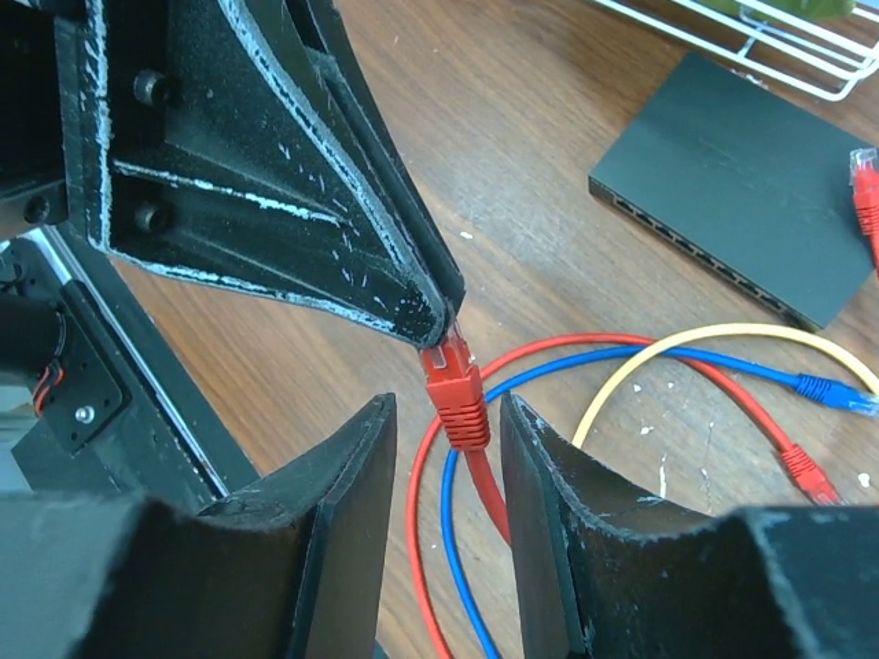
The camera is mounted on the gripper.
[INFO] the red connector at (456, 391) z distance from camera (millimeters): 142
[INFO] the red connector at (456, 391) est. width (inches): 0.5
